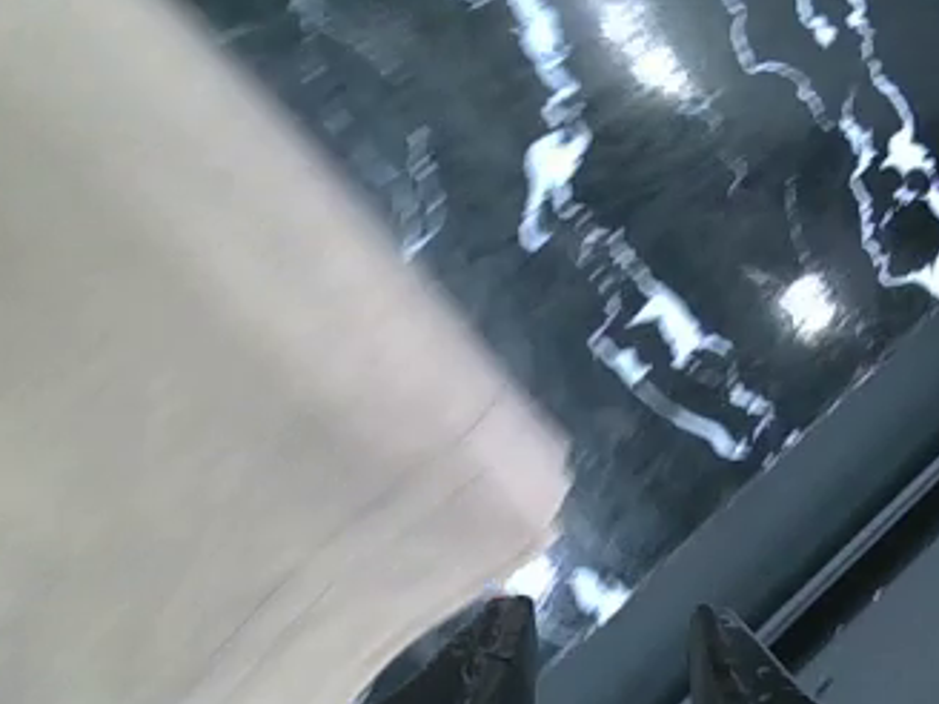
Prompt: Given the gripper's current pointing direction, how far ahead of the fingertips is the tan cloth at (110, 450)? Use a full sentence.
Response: The tan cloth at (110, 450) lies ahead of the gripper tips, along the gripper axis, by 4 cm.

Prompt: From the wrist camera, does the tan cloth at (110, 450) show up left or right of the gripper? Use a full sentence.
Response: The tan cloth at (110, 450) lies to the gripper's left.

